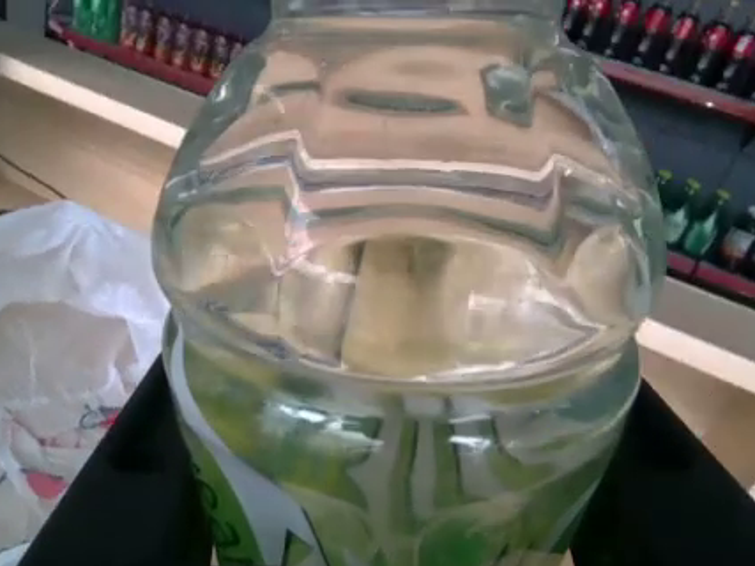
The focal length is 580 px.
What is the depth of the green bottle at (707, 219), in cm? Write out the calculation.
Real span ≈ 18.7 cm
Opposite edges: (691, 256), (721, 190)
Span in the image = sqrt((721 - 691)^2 + (256 - 190)^2) = 72 px
Depth = focal length * real span / span in the image = 580 * 18.7 / 72 = 150.6 cm
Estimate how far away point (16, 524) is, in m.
0.314
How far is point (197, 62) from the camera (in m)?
1.648
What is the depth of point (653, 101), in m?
1.595
